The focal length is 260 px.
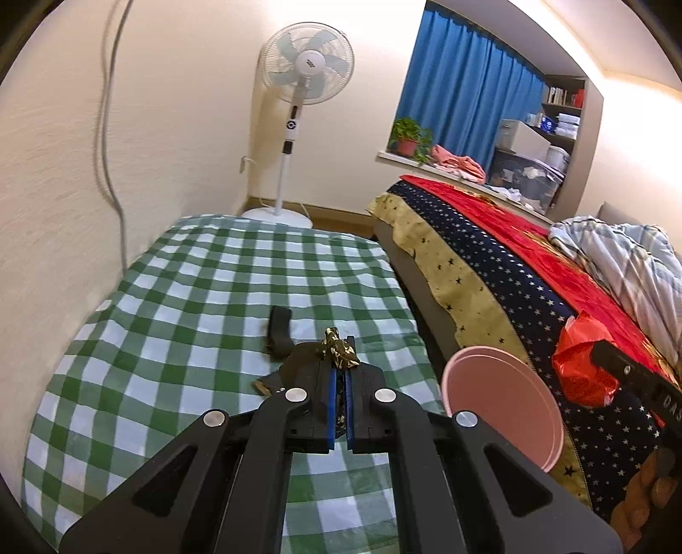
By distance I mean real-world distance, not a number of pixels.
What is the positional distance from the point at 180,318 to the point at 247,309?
0.312 ft

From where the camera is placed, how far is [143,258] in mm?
345

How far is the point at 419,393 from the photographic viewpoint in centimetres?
27.7

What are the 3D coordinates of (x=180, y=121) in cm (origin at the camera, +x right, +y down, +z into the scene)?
(-33.7, -32.9, 40.2)

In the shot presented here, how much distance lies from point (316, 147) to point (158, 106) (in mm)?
1212

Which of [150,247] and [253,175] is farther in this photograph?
[253,175]

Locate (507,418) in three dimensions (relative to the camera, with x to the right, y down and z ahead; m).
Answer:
(0.318, 0.266, 0.374)

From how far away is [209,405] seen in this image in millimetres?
211

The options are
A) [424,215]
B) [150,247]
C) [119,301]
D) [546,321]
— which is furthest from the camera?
[424,215]

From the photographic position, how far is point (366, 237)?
152.1 centimetres

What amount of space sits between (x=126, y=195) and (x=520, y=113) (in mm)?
3193

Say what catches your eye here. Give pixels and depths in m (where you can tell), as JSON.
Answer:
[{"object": "white standing fan", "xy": [299, 98], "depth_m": 1.051}, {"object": "green checked table", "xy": [192, 290], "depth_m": 0.342}, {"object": "red bag", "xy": [582, 367]}, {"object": "dark scrap", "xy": [273, 382], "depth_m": 0.257}]

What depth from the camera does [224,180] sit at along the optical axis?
2.954 ft

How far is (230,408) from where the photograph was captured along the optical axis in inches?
8.56

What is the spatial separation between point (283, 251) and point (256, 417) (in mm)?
457

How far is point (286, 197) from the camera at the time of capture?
153.6 cm

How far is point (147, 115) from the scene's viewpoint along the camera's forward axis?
10.81 inches

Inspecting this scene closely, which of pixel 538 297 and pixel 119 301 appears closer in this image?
pixel 119 301
